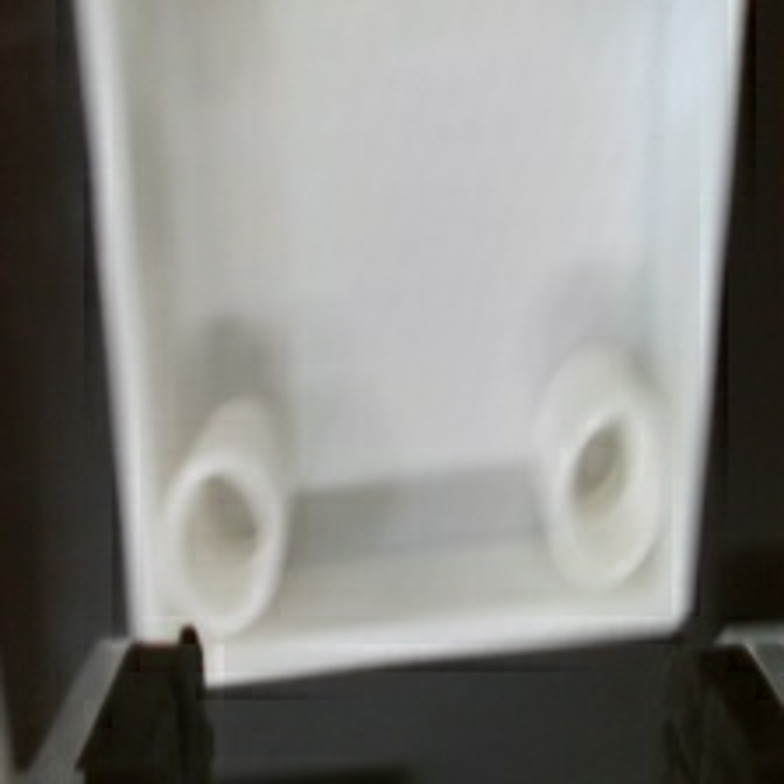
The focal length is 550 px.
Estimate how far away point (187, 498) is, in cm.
18.4
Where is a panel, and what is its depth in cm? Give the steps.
Location: (421, 281)
Edges: (110, 343), (712, 343)
Span in the image = 712 - 110 = 602 px
Real span: about 19.8 cm
Depth = focal length * real span / span in the image = 550 * 19.8 / 602 = 18.1 cm
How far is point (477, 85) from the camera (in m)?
0.175
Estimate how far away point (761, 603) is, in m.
0.211
